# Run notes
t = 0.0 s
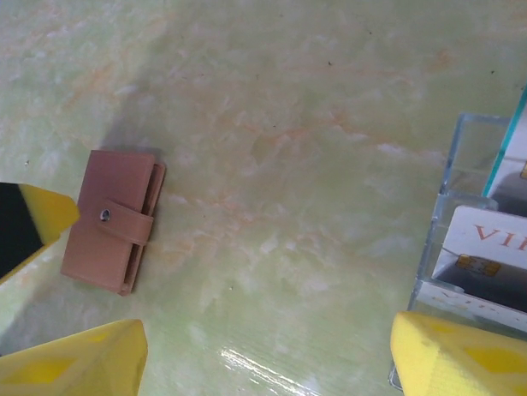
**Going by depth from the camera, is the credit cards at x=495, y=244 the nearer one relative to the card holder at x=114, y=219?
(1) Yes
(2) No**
1

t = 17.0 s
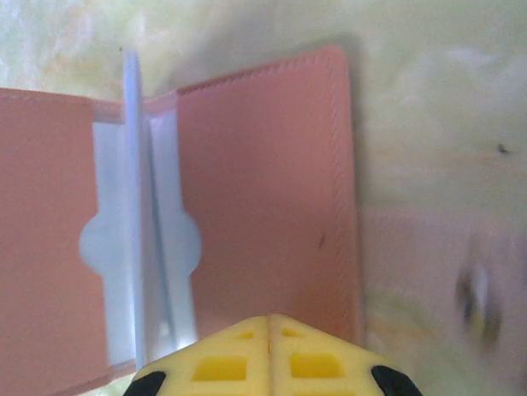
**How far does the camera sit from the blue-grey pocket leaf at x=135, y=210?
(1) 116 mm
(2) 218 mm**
1

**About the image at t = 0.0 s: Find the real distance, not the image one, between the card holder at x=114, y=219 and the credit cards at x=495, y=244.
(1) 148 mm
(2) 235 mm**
2

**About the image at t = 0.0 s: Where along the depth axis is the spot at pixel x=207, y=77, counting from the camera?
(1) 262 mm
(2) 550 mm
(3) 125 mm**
1

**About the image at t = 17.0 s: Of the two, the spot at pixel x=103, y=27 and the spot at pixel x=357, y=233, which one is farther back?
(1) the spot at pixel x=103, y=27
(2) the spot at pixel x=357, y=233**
1

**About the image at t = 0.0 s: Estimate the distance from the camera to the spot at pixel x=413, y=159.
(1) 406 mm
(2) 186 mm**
2

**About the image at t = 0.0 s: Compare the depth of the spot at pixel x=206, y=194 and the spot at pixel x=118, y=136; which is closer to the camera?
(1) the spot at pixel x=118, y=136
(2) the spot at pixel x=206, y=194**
2

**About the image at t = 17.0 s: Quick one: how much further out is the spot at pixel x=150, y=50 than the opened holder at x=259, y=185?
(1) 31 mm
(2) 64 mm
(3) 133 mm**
1

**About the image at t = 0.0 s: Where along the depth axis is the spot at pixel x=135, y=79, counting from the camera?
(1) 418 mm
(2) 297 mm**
2

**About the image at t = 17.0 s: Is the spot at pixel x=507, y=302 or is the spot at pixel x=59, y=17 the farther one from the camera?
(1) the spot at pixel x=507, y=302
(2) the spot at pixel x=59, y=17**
2

